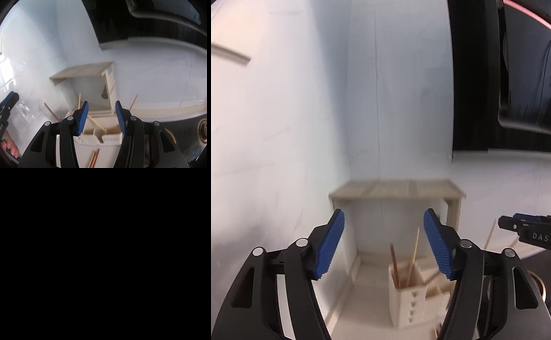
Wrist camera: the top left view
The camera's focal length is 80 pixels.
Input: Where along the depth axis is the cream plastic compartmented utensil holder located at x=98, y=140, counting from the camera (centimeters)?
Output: It's 24.3cm away.
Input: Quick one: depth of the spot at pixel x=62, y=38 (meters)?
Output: Somewhere near 0.342m.
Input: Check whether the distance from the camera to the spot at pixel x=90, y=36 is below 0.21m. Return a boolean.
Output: false
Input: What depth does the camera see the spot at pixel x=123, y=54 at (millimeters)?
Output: Roughly 296mm from the viewpoint.
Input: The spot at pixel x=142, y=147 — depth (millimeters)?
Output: Its depth is about 39mm.
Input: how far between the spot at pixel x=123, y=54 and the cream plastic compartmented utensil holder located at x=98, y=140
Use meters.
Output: About 0.353m, straight-line.
